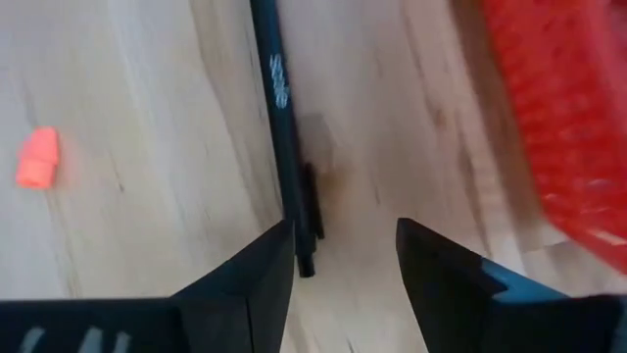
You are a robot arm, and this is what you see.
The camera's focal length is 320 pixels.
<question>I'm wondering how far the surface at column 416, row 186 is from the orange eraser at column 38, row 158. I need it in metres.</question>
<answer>0.15 metres</answer>
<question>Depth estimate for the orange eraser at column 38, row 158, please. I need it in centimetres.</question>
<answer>13 centimetres</answer>
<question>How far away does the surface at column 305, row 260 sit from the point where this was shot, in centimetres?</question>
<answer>12 centimetres</answer>
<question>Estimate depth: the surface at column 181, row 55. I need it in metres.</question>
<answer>0.13 metres</answer>
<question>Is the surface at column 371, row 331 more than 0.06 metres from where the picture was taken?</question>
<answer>yep</answer>
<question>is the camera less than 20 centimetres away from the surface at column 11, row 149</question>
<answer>yep</answer>
